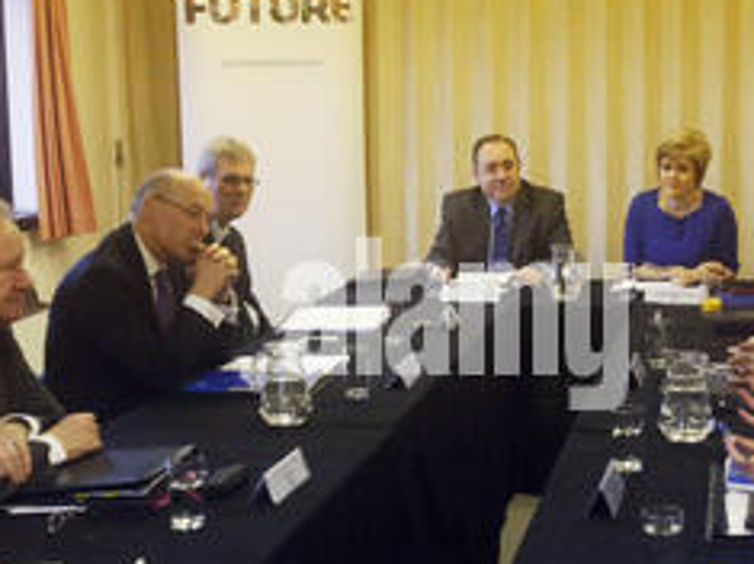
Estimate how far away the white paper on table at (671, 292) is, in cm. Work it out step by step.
Edges: (634, 290), (708, 292)
Real size ~ 23.9 cm
Apparent size = sqrt((708 - 634)**2 + (292 - 290)**2) = 74 px
Focal length ~ 1530 px
Distance = focal length * real size / apparent size = 1530 * 23.9 / 74 = 494.1 cm
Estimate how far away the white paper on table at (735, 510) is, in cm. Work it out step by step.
Edges: (736, 490), (737, 536)
Real size ~ 7.4 cm
Apparent size = sqrt((737 - 736)**2 + (536 - 490)**2) = 46 px
Distance = focal length * real size / apparent size = 1530 * 7.4 / 46 = 246.1 cm
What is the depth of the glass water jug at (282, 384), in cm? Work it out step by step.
Edges: (285, 340), (285, 428)
Real size ~ 18.4 cm
Apparent size = 428 - 340 = 88 px
Distance = focal length * real size / apparent size = 1530 * 18.4 / 88 = 319.9 cm
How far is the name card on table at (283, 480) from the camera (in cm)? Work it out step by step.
Edges: (256, 495), (307, 457)
Real size ~ 11.2 cm
Apparent size = sqrt((307 - 256)**2 + (495 - 457)**2) = 64 px
Distance = focal length * real size / apparent size = 1530 * 11.2 / 64 = 267.8 cm
